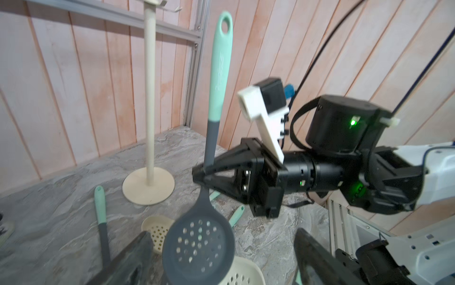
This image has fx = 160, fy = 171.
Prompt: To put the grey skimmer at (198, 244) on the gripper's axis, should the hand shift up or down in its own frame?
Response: down

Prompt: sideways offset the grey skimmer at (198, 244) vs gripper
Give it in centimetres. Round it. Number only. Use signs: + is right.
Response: -4

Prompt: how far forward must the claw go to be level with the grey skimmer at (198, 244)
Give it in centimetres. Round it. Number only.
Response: 8

